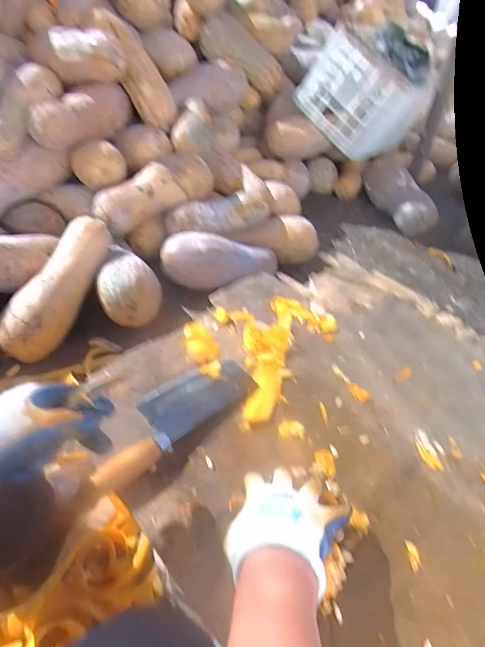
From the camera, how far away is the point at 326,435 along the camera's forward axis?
1.859 feet

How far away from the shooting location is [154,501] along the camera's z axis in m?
0.470

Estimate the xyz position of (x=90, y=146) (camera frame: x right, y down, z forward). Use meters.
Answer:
(-0.461, -0.534, 1.220)

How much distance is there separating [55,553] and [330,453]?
1.512ft

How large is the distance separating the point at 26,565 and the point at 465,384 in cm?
74.7

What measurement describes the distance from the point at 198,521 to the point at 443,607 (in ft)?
0.897

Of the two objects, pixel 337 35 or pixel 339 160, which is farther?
pixel 339 160

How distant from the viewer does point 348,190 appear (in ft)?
5.858

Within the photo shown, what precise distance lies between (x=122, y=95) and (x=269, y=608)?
1409 mm

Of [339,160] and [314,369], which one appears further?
[339,160]

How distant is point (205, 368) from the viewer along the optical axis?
2.081 ft

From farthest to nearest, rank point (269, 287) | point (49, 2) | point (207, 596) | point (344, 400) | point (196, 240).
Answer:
1. point (49, 2)
2. point (196, 240)
3. point (269, 287)
4. point (344, 400)
5. point (207, 596)

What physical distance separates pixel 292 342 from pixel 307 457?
0.714 feet

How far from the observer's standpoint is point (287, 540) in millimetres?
367

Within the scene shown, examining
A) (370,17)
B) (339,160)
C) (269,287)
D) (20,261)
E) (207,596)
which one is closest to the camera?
(207,596)

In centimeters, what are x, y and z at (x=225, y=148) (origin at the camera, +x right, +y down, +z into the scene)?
(-7.1, -71.1, 163.6)

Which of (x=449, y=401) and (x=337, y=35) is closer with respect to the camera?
(x=449, y=401)

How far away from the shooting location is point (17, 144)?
3.764 feet

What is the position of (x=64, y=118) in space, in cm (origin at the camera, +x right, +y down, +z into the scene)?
(-50.5, -58.0, 114.1)

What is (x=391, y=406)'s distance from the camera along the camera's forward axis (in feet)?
2.000

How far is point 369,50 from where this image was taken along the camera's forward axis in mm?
1449

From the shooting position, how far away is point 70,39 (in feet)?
3.875

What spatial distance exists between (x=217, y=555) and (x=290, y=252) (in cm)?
97.4
